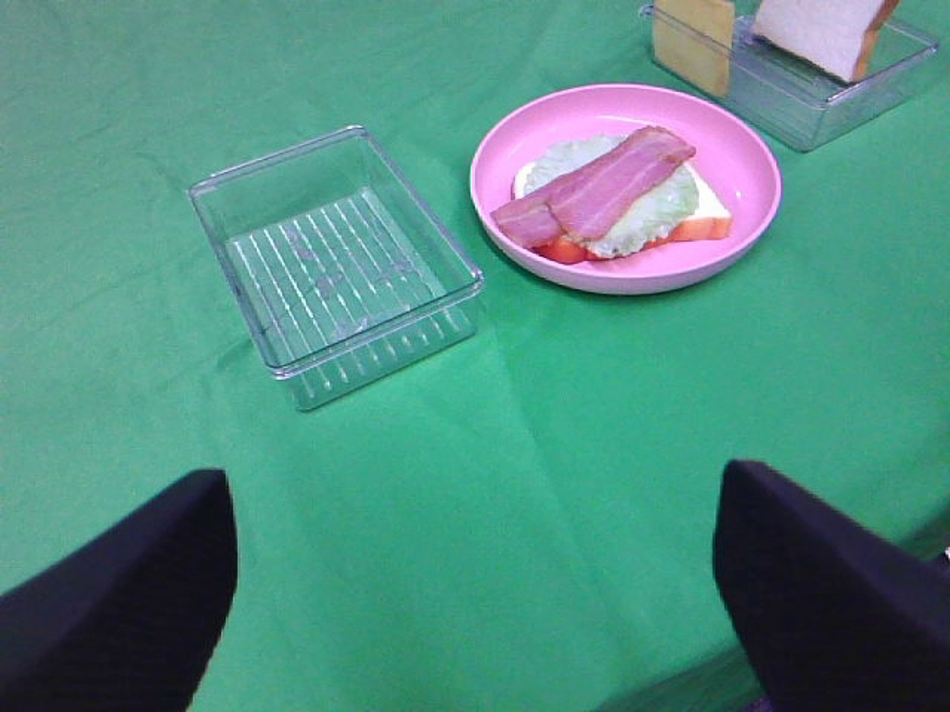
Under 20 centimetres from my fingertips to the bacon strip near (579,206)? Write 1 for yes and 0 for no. 0
